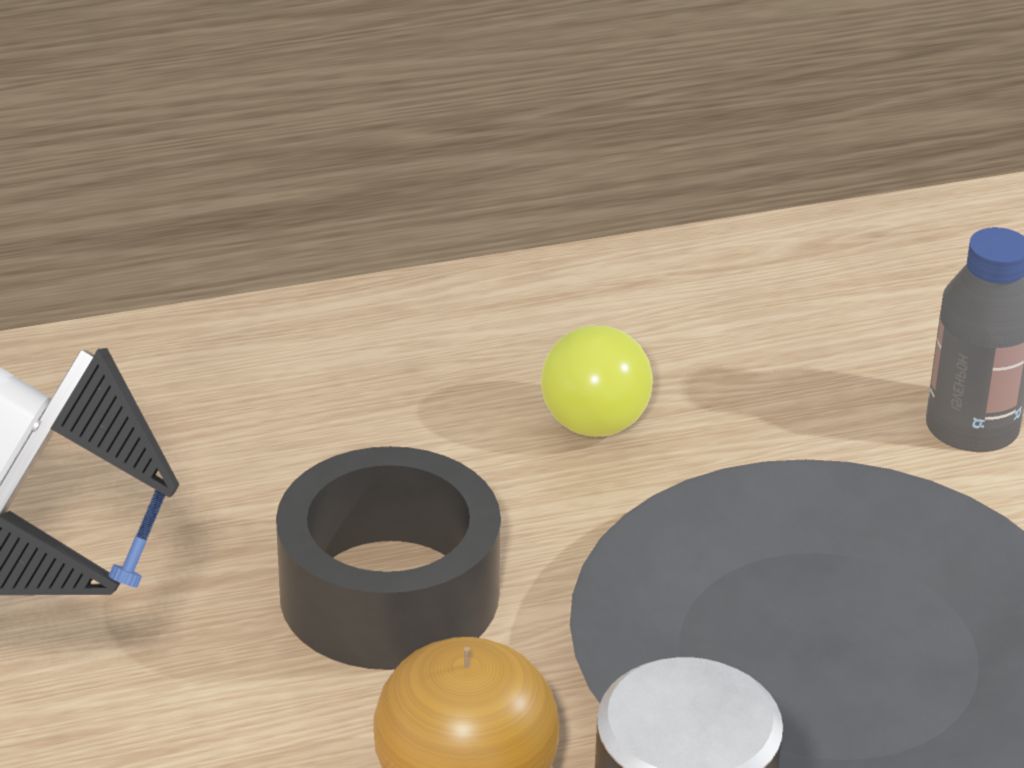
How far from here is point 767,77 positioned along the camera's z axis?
115.43 inches

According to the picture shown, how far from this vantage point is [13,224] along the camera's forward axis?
269.1cm

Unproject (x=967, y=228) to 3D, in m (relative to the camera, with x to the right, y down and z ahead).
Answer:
(0.259, -0.089, 1.559)

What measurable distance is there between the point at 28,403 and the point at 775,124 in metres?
1.903

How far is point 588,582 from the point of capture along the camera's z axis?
1287 mm

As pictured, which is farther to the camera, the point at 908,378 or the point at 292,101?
the point at 292,101

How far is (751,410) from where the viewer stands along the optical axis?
1424mm

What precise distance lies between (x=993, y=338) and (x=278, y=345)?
37.8cm

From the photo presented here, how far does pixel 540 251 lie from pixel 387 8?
1546 millimetres

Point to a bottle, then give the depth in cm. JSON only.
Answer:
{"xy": [981, 347], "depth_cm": 136.0}

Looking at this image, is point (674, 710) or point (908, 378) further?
point (908, 378)

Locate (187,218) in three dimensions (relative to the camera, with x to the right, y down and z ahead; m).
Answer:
(-0.320, -0.163, 2.704)

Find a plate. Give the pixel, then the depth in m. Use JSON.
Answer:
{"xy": [825, 608], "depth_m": 1.299}

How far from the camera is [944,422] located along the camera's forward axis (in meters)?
1.398

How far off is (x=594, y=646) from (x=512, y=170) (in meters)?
1.564

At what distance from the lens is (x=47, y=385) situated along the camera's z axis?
56.34 inches

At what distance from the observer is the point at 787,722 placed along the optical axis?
48.74 inches

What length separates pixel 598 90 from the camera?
2906 millimetres
